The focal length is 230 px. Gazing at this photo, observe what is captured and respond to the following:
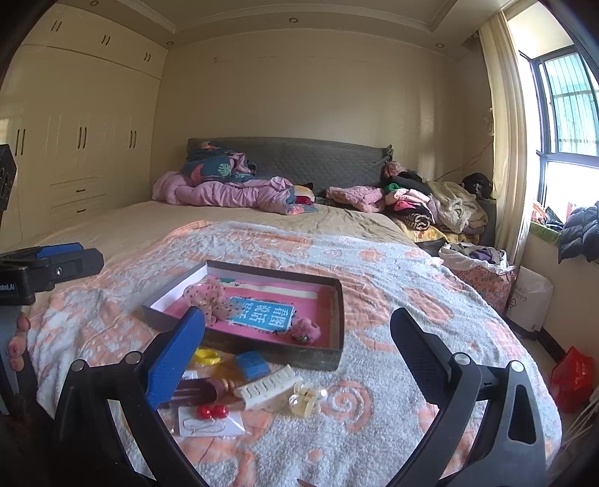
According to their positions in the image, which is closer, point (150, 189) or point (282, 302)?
point (282, 302)

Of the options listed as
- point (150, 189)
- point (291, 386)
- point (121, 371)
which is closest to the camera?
point (121, 371)

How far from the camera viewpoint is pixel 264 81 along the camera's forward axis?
2.11 m

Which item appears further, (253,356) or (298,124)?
(298,124)

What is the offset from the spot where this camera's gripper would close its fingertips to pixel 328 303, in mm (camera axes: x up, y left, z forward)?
(-77, -58, 312)

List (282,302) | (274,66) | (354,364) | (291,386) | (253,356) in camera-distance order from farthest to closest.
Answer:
1. (274,66)
2. (282,302)
3. (354,364)
4. (253,356)
5. (291,386)

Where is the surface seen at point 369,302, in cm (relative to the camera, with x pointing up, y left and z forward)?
(-11.5, -14.8, 44.9)

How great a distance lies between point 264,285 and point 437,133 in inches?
103.01

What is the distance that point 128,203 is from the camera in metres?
2.26

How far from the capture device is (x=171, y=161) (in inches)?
98.10

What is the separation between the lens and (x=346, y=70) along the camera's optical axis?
196.3 centimetres

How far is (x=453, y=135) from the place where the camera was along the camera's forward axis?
6.483 feet

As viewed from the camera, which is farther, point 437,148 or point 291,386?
point 437,148

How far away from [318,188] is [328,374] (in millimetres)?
2008

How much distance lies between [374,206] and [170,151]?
2.52 meters

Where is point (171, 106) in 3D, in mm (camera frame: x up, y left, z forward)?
(1825, 1658, 2275)

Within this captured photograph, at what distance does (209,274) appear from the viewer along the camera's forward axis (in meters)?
0.50

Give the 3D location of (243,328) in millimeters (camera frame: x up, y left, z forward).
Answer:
(-129, 85, 335)

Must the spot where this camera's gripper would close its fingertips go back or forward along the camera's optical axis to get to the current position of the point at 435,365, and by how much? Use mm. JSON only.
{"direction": "back", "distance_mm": 65}

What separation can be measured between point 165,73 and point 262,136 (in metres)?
1.92

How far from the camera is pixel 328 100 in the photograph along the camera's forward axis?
82.81 inches

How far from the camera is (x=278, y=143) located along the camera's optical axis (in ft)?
7.09

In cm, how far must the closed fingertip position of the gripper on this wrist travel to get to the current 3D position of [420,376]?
7.6

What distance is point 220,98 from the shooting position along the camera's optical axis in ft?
7.24

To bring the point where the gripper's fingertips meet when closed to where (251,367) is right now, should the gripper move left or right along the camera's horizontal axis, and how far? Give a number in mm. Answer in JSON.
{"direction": "left", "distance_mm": 53}

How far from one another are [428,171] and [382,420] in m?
2.60

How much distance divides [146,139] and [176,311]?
305.8cm
